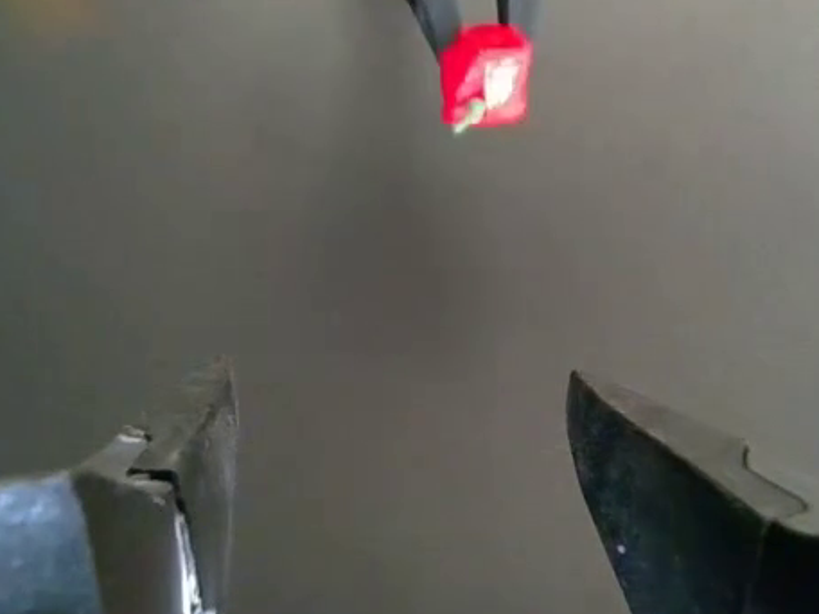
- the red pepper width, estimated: 0.031 metres
